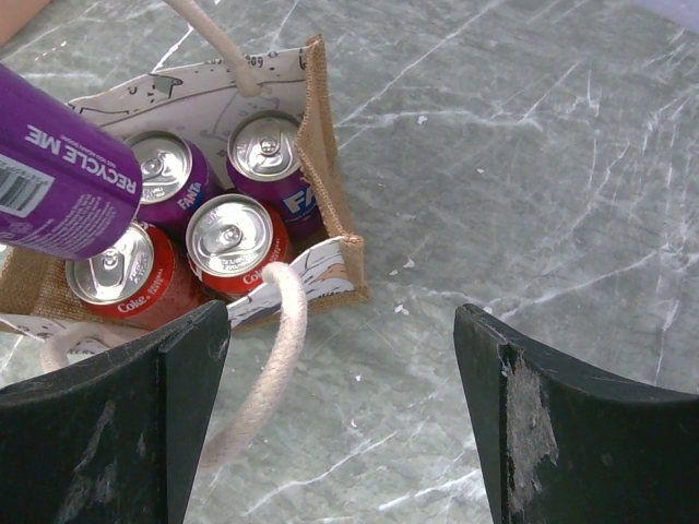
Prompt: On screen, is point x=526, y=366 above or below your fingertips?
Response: Below

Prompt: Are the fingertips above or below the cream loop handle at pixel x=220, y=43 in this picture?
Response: Below

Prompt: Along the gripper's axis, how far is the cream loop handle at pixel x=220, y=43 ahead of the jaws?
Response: 6.3 in

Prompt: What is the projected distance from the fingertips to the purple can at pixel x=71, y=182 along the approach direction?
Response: 2.0 in

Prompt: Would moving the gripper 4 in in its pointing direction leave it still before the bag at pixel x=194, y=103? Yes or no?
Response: Yes

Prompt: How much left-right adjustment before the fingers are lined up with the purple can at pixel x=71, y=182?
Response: 4.4 in left

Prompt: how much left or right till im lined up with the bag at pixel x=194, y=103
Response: 4.1 in left

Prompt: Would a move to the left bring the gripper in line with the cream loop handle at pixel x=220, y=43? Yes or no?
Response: Yes

